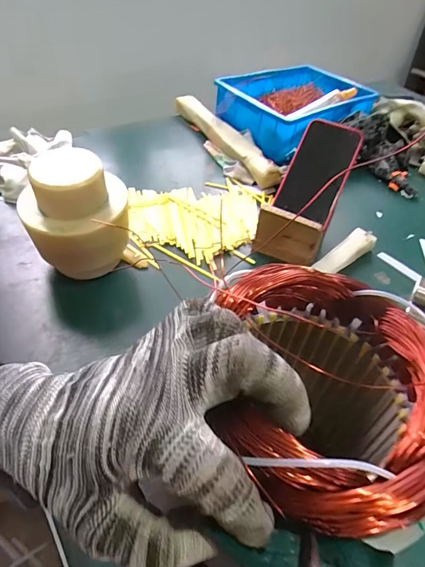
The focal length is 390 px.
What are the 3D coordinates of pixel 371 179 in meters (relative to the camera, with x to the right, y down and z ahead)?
(0.279, -0.183, 0.678)

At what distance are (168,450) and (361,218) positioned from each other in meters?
0.55

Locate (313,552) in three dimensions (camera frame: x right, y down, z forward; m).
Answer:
(0.040, 0.106, 0.152)

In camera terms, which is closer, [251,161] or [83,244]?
[83,244]

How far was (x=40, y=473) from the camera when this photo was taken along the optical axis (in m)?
0.16

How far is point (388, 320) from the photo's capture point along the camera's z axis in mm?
226

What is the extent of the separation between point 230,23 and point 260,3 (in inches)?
4.77

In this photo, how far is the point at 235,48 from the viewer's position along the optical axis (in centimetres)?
150.5

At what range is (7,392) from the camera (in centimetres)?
18.9

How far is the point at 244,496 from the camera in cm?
14.1

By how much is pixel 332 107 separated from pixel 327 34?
1.08 metres

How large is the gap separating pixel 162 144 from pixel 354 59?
4.198 ft

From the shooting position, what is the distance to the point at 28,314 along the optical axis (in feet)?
1.34

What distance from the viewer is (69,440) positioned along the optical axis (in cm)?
15.7

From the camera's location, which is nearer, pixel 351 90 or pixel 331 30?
pixel 351 90

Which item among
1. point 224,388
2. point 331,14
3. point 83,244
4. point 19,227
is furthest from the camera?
point 331,14

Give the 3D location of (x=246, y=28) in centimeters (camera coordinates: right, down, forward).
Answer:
(12.7, -95.5, 144.6)

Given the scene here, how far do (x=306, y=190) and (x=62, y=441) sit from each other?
611mm

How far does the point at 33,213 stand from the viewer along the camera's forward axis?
39.4 cm

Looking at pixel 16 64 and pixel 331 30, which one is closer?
pixel 16 64

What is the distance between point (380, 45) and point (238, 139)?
128.6 centimetres

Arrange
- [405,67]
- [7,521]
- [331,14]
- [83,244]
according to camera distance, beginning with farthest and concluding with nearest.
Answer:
[405,67] > [331,14] > [7,521] > [83,244]

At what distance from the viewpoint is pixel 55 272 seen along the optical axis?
454 mm
